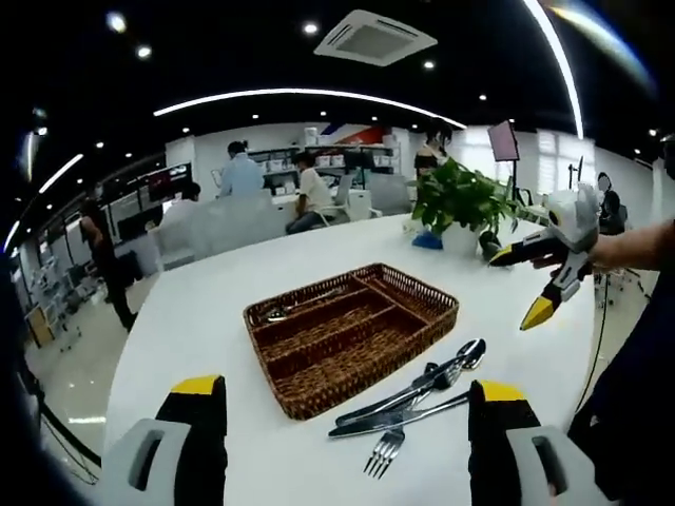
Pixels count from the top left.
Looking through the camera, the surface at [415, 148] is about 485 cm away.
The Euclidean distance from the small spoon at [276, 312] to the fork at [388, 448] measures 32 cm.
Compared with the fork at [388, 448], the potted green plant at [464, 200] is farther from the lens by 36 cm.
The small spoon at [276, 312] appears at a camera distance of 42 cm.
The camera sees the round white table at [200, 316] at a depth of 47 cm.
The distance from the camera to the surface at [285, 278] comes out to 63 cm.
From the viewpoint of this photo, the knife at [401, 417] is 24 cm away.
